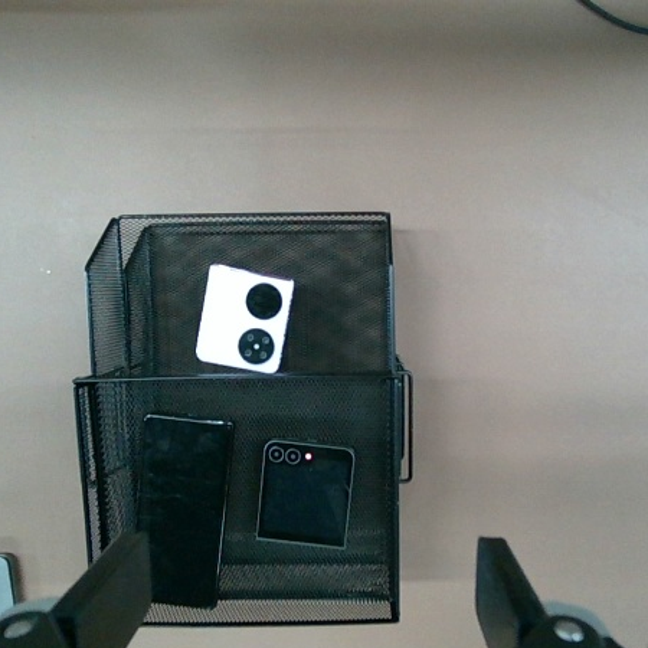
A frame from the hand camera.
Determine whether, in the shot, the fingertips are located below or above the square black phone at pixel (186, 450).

Below.

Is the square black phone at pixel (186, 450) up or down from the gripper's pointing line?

Down.

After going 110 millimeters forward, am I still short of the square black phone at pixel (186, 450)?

Yep.

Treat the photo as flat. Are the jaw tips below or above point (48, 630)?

Above.

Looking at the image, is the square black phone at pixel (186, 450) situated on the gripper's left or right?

Left.

